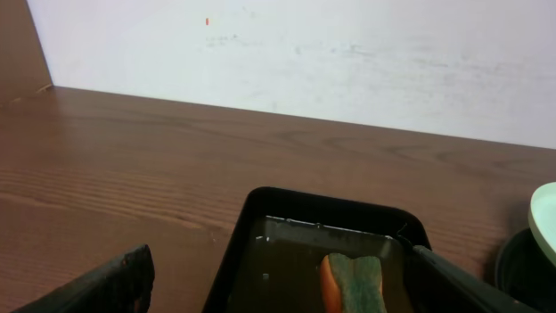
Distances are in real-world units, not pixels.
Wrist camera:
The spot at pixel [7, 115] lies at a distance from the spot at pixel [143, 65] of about 240 mm.
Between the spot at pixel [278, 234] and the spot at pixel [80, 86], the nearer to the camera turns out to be the spot at pixel [278, 234].
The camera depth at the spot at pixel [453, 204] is 401 mm.
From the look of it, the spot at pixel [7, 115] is 493 mm from the camera.
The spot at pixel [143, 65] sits 584 mm from the camera.
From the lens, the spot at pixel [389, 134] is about 578 mm away.
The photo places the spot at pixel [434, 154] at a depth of 523 mm.
